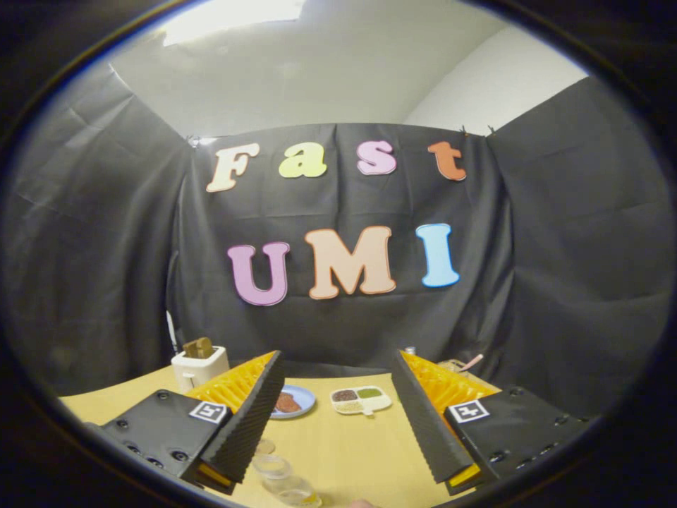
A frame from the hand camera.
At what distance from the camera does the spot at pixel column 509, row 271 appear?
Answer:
I'd estimate 82.9 cm.
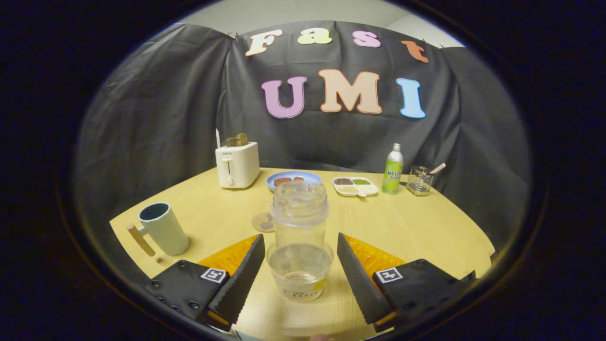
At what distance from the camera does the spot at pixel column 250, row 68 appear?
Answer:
I'd estimate 78.3 cm.
